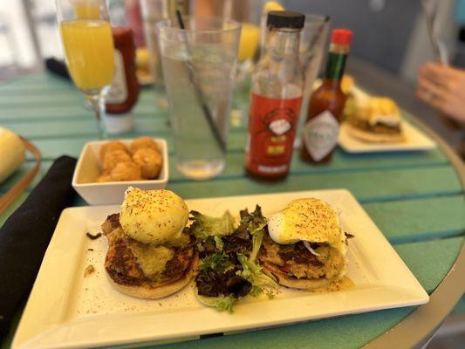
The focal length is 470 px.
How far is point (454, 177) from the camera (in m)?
0.581
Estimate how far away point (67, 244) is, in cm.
42.0
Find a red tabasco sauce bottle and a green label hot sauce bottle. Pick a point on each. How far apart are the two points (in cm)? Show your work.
Red tabasco sauce bottle: at (275, 99), depth ≈ 48.4 cm
Green label hot sauce bottle: at (326, 104), depth ≈ 53.7 cm
Difference in the image plane ≈ 6.3 cm
Depth difference = 53.7 - 48.4 = 5.3 cm
Total distance = √(difference in the image plane² + depth difference²) = √(6.3² + 5.3²) = 8.2 cm
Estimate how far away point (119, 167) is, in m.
0.465
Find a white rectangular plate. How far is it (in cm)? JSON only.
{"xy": [379, 147], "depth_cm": 61.5}
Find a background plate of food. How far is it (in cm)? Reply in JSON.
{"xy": [378, 126], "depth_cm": 63.5}
